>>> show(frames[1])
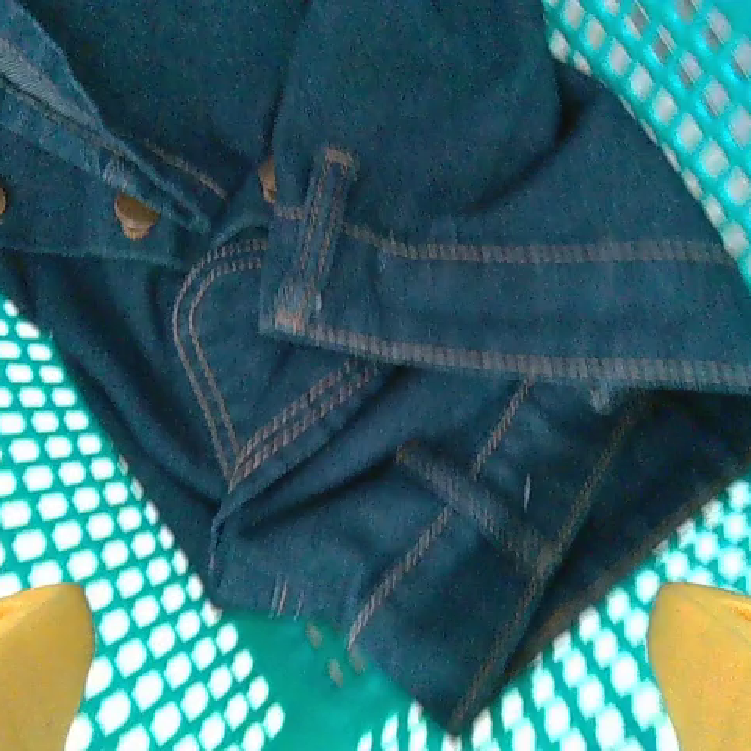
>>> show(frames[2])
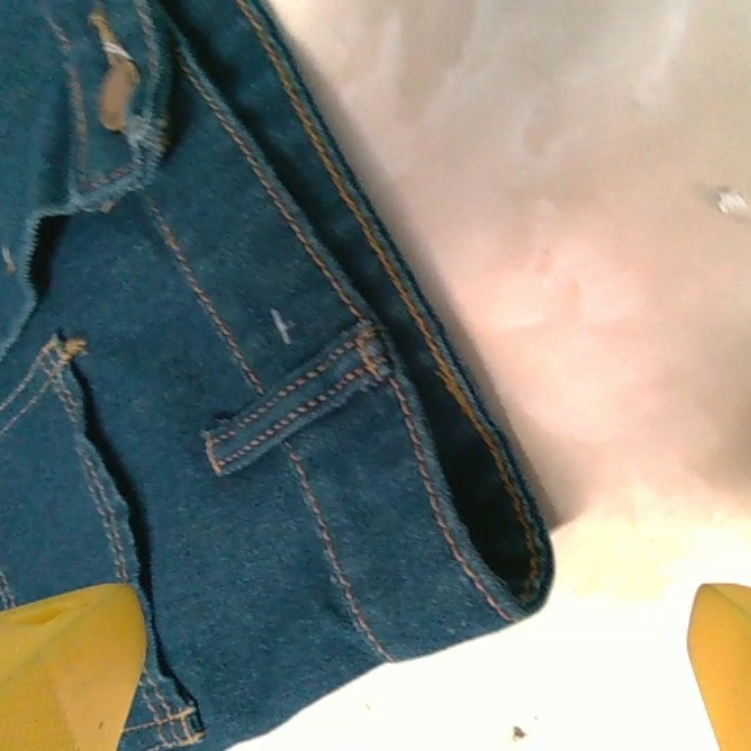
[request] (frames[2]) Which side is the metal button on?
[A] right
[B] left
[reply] B
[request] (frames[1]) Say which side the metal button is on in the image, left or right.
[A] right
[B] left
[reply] B
